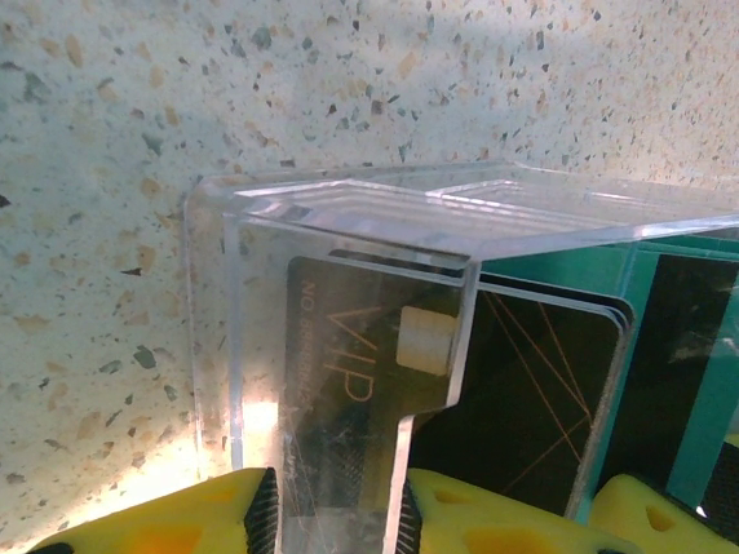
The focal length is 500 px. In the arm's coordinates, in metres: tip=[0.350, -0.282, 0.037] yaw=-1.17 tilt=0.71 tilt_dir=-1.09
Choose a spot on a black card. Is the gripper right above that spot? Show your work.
Black card: pixel (339, 388)
Spot straight below the gripper: (279, 447)
Gap right in the image ≈ 0.007 m
Gap up in the image ≈ 0.017 m
Image right, in the arm's axes = (cos(yaw), sin(yaw)) = (cos(-1.17), sin(-1.17)) = (0.390, -0.921)
Image up, in the arm's axes = (-sin(yaw), cos(yaw)) = (0.921, 0.390)
Move = gap right × image right + gap up × image up = 0.007 × (0.390, -0.921) + 0.017 × (0.921, 0.390) = (0.018, 0.000) m
Target = tip + move = (0.350, -0.282) + (0.018, 0.000) = (0.368, -0.282) m
Length of the move = √(0.018² + 0.000²) = 0.018 m
Lined up (within 0.02 m)? 0.018 < 0.02, so yes
